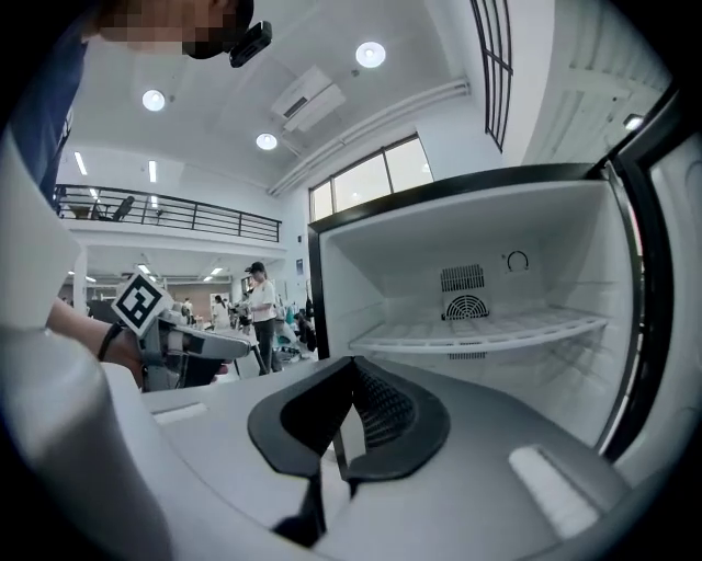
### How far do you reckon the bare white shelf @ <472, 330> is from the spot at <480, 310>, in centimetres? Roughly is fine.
11 cm.

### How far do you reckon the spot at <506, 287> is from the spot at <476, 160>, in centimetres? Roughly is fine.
335 cm.

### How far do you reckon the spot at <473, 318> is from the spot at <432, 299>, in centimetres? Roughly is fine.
9 cm.

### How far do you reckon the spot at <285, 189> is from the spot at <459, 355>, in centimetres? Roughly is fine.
575 cm.

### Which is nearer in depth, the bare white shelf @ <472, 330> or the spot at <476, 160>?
The bare white shelf @ <472, 330>.

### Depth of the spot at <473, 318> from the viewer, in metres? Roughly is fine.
0.28 m.

